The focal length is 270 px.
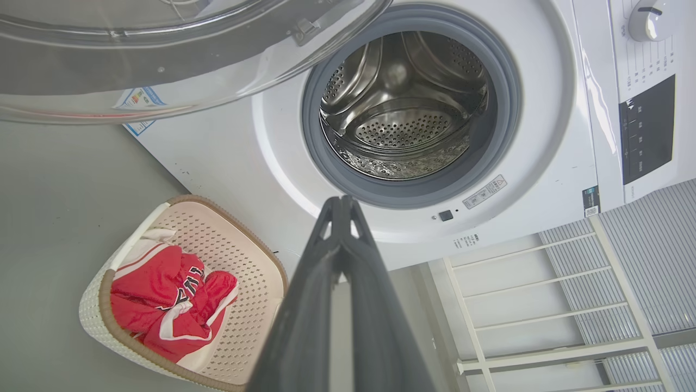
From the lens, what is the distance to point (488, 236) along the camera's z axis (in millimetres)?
513

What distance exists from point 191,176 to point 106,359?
33.5cm

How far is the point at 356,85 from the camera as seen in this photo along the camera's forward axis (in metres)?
0.777

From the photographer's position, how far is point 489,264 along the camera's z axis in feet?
5.838

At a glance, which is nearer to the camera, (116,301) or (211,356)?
(116,301)

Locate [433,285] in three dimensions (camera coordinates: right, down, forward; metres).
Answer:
(0.629, 0.701, 1.933)

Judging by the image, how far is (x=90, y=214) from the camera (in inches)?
17.08

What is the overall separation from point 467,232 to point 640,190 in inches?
11.59

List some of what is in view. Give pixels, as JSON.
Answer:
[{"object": "dark panel", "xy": [647, 136]}]

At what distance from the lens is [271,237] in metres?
0.615

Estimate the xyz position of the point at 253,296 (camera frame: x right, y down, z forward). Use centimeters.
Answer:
(-19.9, 22.8, 56.2)

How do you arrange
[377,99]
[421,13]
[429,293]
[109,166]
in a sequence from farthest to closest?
[429,293]
[377,99]
[109,166]
[421,13]

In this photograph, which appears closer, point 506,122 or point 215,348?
point 506,122

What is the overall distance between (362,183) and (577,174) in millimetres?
362

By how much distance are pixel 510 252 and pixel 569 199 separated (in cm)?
145.0

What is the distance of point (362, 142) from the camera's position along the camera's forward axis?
2.866ft

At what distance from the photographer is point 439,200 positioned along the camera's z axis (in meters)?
0.506

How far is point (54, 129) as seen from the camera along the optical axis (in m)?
0.426
